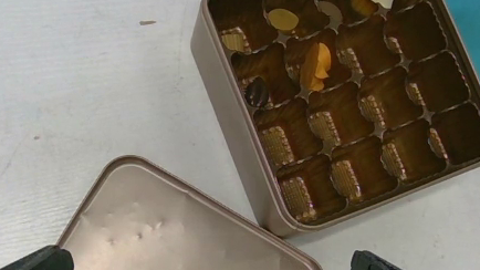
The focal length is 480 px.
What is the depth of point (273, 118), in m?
0.363
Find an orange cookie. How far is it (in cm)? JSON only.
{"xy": [316, 64], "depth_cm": 34.5}
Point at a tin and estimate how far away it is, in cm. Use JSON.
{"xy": [225, 89], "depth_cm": 33.3}
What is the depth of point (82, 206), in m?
0.339
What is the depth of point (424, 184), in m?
0.335
